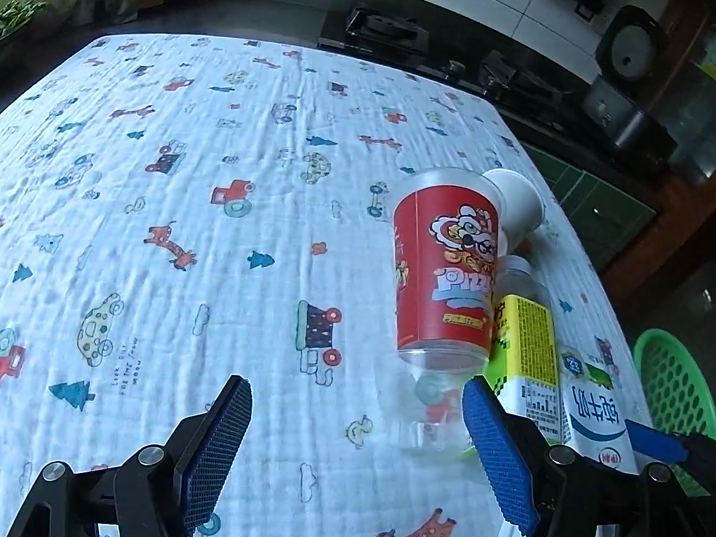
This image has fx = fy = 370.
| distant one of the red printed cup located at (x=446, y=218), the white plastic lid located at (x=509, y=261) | the white plastic lid |
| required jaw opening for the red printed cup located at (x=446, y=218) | 61 millimeters |
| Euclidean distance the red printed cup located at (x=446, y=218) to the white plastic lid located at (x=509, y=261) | 77 millimeters |
